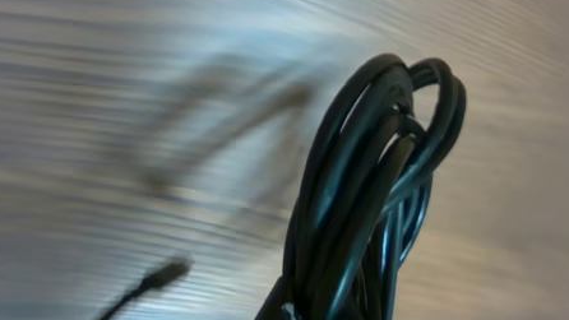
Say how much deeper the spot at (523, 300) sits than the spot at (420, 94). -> 6.6 cm farther.
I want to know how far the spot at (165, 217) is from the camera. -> About 23.9 cm from the camera.
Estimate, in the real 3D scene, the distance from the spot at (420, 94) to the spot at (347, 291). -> The distance is about 21.5 cm.
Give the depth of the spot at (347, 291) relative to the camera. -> It's roughly 7.9 cm from the lens.
